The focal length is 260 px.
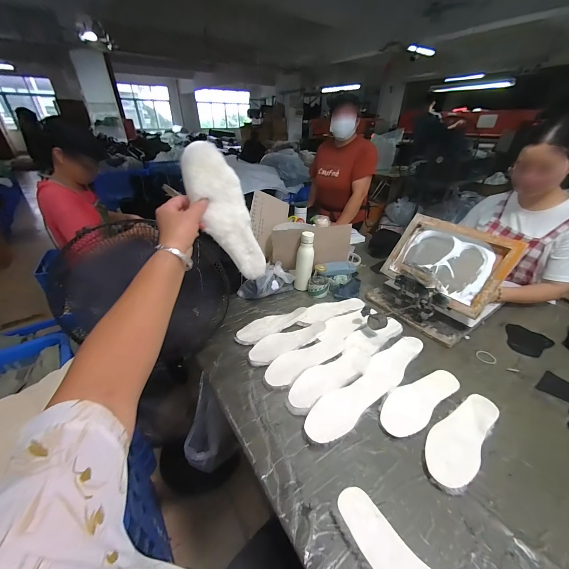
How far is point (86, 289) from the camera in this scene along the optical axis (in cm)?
62.9

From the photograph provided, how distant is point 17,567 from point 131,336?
0.690 feet

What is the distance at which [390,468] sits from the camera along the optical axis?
0.511m

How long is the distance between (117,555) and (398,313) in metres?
0.916

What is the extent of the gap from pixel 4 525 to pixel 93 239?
546 mm

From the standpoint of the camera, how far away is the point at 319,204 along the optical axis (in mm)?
1836

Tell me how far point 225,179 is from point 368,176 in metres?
1.290

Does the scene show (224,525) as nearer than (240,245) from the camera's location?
No

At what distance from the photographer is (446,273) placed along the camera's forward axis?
0.899 metres

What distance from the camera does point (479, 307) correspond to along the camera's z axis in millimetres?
781

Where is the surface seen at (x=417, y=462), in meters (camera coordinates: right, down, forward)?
(0.268, 0.359, 0.518)

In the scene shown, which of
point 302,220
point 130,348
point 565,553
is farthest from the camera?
point 302,220

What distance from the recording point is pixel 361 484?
1.596 ft

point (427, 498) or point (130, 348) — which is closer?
point (130, 348)

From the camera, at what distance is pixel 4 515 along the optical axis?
0.582 ft

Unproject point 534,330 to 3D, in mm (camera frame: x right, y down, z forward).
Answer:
(825, 154, 849)

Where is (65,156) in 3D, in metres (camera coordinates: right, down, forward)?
(-0.845, -0.494, 0.990)

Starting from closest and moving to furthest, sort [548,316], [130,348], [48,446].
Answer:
1. [48,446]
2. [130,348]
3. [548,316]

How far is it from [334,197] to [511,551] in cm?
161.5

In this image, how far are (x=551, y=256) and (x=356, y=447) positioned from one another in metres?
1.017

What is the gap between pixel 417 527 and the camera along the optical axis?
0.439 m

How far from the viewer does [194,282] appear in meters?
0.839

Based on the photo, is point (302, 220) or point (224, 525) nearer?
point (224, 525)
